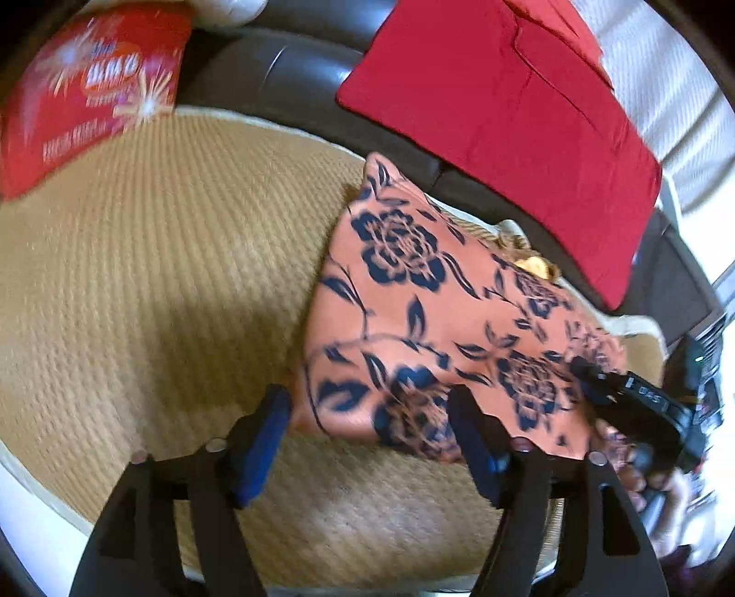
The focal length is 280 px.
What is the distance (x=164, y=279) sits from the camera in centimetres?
12.5

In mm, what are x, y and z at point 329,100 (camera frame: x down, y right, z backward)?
(-304, -52, -313)

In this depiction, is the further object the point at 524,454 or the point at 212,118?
the point at 212,118

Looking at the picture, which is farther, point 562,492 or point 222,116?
point 222,116

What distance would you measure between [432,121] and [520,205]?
20.5cm

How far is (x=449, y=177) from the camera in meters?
0.388

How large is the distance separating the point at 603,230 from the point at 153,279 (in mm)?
715

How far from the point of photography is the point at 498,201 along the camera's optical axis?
407 millimetres

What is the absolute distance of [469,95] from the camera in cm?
31.9

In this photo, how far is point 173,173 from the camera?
0.168 m

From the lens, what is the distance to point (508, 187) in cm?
39.0

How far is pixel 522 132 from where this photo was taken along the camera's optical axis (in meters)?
0.348

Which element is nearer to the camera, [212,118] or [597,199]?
[212,118]

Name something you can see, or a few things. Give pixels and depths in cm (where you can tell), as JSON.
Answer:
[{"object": "woven straw mat", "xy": [152, 285], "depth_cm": 12.0}, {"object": "red cloth", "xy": [501, 106], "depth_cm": 32.8}, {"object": "red printed box", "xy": [92, 92]}]

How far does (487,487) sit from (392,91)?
445 mm

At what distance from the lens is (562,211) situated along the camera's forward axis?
0.409 m

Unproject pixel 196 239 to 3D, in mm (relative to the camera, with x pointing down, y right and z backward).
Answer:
(-46, -105, -148)

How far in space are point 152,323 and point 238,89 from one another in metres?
0.386
